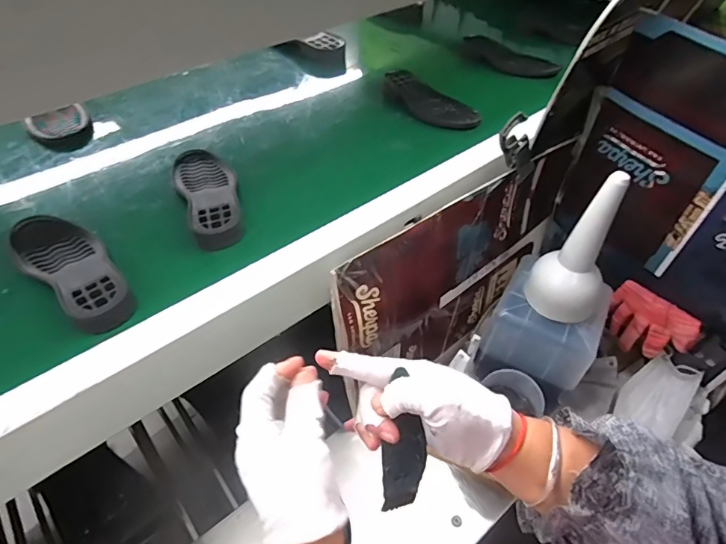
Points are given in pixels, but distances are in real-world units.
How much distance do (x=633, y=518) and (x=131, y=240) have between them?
529 mm

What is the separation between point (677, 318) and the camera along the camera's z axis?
65.8 centimetres

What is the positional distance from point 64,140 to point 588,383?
2.861 ft

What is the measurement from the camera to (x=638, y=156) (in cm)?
60.0

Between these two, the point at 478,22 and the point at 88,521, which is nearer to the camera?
the point at 88,521

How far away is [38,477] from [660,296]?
31.53 inches

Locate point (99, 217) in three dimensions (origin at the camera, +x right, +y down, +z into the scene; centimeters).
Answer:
(-31.8, -6.5, 55.4)

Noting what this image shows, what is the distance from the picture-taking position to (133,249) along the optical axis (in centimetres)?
50.9

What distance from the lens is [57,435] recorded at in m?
0.470

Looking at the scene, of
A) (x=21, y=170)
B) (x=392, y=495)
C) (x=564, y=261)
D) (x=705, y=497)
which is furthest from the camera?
(x=21, y=170)

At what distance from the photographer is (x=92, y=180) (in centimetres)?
61.5

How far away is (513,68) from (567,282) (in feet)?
1.604

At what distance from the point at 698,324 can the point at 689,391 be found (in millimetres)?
109

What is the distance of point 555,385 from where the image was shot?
2.031ft

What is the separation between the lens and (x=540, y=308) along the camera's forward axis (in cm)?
59.5

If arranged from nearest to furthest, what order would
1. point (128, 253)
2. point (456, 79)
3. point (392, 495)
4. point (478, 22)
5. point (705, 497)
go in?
point (705, 497), point (392, 495), point (128, 253), point (456, 79), point (478, 22)

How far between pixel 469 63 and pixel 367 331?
633 mm

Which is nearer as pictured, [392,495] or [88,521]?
[392,495]

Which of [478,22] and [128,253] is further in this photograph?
[478,22]

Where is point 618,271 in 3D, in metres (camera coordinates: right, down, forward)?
(0.394, 0.000, 0.708)

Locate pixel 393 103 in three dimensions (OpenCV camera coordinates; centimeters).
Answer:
(5.0, -27.4, 74.7)

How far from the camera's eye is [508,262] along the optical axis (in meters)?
0.786

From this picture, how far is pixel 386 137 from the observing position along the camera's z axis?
718 mm
